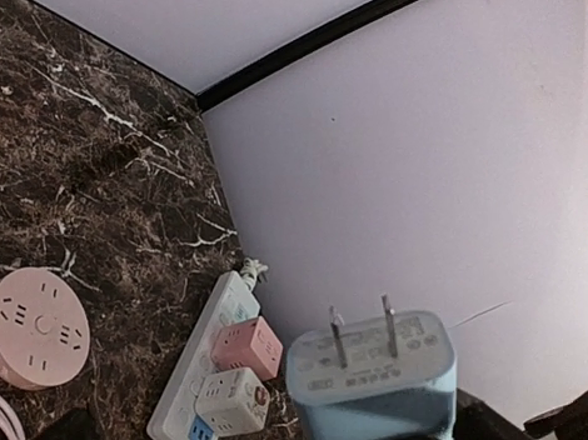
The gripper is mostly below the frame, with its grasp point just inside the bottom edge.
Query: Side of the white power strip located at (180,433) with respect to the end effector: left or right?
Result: left
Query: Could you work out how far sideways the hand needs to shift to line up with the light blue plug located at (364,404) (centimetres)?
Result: right 1.9 cm
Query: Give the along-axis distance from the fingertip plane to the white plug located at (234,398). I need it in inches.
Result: 9.0 in
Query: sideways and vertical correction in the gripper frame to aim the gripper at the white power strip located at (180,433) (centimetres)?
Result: left 9.6 cm, down 27.5 cm
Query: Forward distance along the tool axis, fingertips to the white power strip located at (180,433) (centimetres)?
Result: 19.8 cm
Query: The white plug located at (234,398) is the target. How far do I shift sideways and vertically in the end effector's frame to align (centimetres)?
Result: left 4.2 cm, down 25.0 cm
